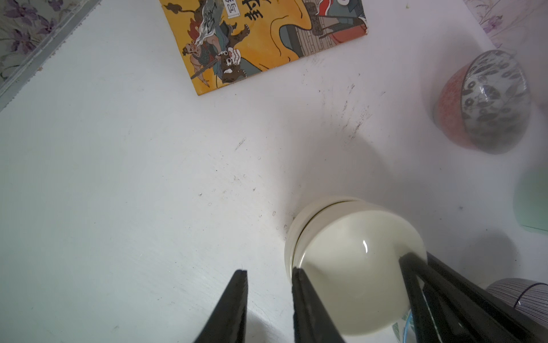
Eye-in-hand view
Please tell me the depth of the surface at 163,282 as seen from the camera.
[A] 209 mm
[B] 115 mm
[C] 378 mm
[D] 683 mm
A
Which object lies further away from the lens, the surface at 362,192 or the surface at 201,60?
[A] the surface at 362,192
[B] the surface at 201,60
A
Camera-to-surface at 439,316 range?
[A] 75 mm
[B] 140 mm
B
